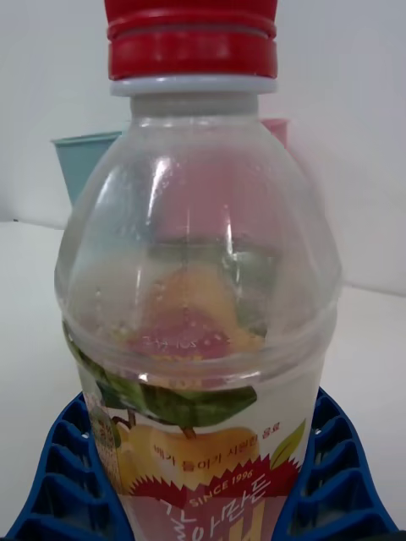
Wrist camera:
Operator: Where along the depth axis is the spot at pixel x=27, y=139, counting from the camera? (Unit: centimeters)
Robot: 74.8cm
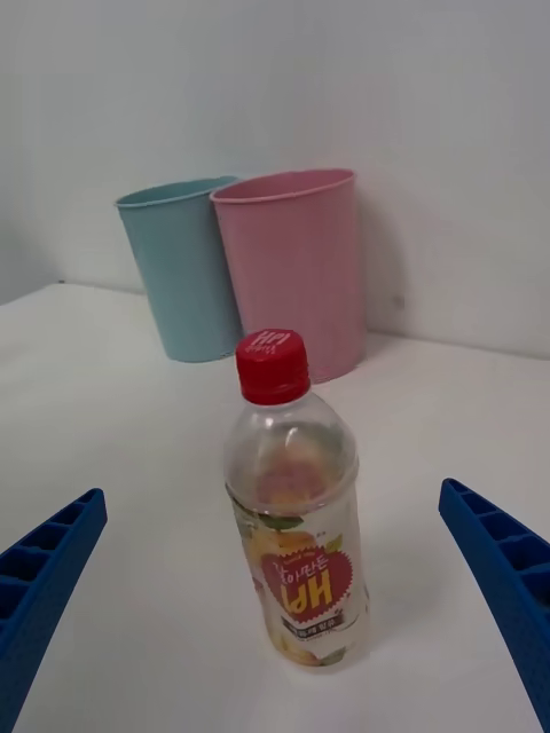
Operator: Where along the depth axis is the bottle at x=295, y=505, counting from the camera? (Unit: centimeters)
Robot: 20.0cm
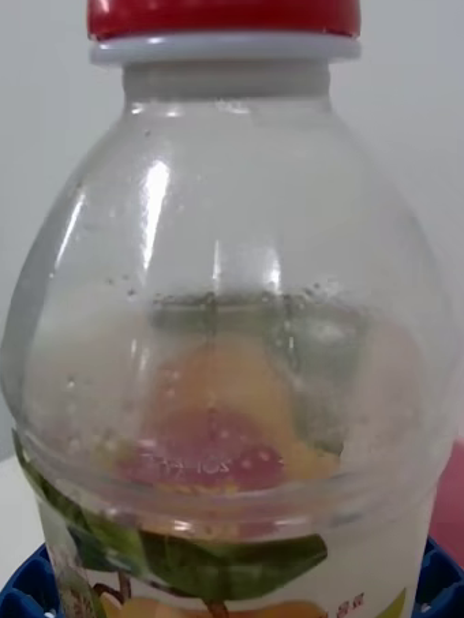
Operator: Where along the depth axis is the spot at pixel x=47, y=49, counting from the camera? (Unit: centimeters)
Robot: 61.5cm
